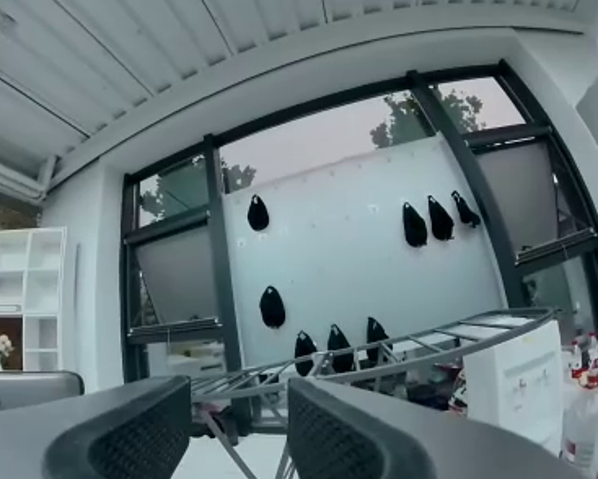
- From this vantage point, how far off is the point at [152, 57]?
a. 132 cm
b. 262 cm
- a. 132 cm
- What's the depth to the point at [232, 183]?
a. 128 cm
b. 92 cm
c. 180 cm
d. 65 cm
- c. 180 cm
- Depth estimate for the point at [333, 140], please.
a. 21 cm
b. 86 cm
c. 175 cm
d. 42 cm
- c. 175 cm
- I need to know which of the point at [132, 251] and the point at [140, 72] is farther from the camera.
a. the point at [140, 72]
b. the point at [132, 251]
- b. the point at [132, 251]
